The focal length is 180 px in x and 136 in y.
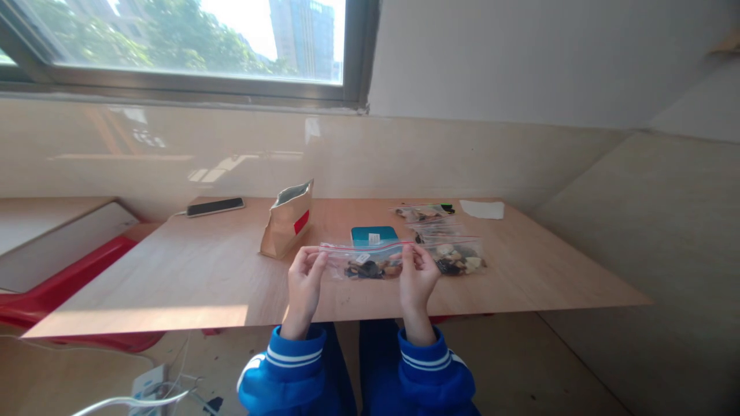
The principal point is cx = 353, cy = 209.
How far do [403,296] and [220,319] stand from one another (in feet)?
1.117

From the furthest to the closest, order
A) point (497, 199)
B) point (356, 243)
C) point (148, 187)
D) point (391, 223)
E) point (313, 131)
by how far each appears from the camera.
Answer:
1. point (148, 187)
2. point (313, 131)
3. point (497, 199)
4. point (391, 223)
5. point (356, 243)

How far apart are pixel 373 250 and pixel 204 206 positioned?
0.643m

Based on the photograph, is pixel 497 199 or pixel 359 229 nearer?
pixel 359 229

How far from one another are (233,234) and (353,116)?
56.2 cm

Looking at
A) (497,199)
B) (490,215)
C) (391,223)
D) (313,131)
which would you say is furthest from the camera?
(313,131)

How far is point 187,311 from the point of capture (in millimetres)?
348

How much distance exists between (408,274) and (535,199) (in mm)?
830

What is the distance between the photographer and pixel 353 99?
0.490m

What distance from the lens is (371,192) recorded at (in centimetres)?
70.5

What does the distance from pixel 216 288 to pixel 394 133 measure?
0.682 metres

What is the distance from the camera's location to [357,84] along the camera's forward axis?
0.471m

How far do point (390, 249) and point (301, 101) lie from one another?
543mm

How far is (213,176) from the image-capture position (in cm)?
204.6

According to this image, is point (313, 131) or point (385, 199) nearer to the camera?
point (385, 199)

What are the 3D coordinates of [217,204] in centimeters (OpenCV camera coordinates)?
(-48.1, -2.4, 65.1)

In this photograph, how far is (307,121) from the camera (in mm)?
1168

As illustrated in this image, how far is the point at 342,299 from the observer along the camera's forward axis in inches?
15.33

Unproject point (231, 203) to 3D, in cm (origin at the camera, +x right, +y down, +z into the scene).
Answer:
(-43.5, -3.0, 66.0)

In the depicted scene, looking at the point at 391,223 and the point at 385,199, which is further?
the point at 385,199

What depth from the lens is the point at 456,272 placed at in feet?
1.444

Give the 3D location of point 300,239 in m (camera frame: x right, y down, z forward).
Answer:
(-0.151, 0.116, 0.532)

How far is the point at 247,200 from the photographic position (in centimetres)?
66.9
